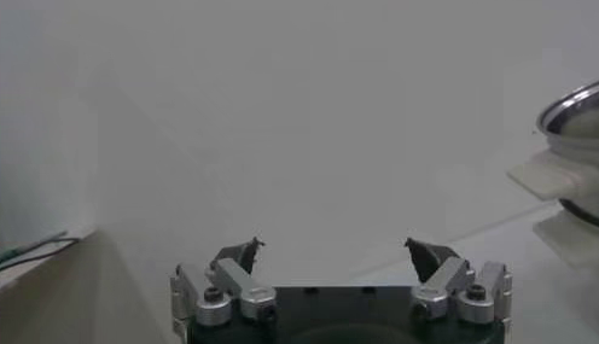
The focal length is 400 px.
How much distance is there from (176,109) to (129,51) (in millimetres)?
120

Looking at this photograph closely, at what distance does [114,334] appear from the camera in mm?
801

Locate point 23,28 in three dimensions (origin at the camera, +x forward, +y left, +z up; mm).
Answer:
(655, 455, 237)

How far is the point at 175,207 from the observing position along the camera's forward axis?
0.720m

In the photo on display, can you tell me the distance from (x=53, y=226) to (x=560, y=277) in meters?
0.826

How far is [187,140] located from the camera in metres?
0.687

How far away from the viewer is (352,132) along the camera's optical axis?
26.26 inches

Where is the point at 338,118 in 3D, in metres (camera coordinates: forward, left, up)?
(0.663, -0.066, 0.089)

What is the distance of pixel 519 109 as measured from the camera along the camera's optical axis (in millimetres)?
641

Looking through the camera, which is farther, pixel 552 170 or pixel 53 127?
pixel 53 127

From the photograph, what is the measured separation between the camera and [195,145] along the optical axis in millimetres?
689

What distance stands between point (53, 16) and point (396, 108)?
1.911ft

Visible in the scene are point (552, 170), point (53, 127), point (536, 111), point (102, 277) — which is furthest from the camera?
point (102, 277)

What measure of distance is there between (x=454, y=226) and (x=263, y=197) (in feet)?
1.123

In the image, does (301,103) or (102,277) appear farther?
(102,277)

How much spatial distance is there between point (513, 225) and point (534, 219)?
0.111 feet

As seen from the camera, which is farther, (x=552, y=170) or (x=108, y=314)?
(x=108, y=314)

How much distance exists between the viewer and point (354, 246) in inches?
28.46

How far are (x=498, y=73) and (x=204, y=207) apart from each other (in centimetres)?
54.8

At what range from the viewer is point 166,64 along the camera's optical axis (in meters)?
0.656

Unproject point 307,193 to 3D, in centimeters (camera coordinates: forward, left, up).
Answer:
(70.0, -1.4, -3.8)

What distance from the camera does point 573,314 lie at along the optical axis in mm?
440

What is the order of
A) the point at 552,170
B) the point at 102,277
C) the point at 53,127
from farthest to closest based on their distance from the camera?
1. the point at 102,277
2. the point at 53,127
3. the point at 552,170
